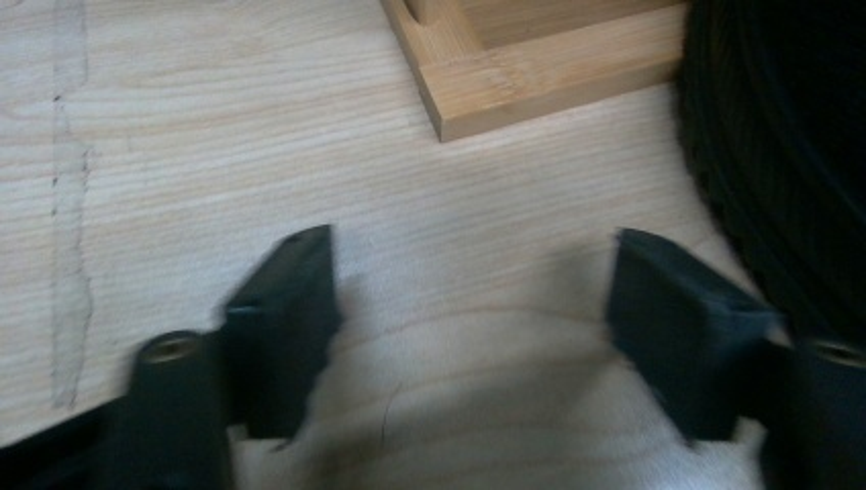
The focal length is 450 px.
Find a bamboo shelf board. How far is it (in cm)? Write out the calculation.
Position in the image: (515, 60)
Edge pixels: (413, 70), (672, 70)
Apparent span = 672 - 413 = 259 px
Physical span ~ 7.7 cm
Depth = focal length * physical span / apparent span = 450 * 7.7 / 259 = 13.4 cm
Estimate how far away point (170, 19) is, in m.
0.15
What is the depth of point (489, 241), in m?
0.11
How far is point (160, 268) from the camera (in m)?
0.11
